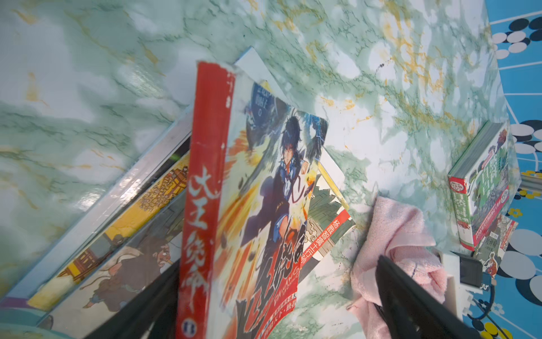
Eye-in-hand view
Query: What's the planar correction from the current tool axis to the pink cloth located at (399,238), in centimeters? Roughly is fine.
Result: 17 cm right; 13 cm down
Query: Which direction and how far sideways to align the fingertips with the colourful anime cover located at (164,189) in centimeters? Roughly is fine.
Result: 10 cm left
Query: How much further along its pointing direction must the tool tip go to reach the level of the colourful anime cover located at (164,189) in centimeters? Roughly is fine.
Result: roughly 7 cm
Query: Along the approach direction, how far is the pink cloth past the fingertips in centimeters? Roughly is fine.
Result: roughly 13 cm
